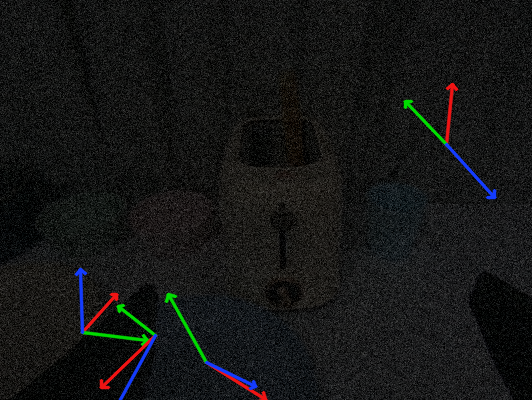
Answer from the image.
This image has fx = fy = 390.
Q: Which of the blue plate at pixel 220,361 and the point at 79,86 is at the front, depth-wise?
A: the blue plate at pixel 220,361
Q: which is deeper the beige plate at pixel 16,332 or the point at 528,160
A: the point at 528,160
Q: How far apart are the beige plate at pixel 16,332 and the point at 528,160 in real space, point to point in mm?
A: 702 millimeters
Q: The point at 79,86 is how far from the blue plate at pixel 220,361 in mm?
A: 384 millimeters
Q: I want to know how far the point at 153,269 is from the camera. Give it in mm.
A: 497 millimeters
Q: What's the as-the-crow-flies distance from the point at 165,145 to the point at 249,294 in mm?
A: 257 millimeters
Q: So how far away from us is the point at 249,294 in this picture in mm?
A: 407 millimeters
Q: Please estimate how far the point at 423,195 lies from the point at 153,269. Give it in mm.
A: 358 millimeters
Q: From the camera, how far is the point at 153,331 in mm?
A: 93 millimeters
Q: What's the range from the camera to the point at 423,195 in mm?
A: 490 millimeters
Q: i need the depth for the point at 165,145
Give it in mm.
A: 546 millimeters
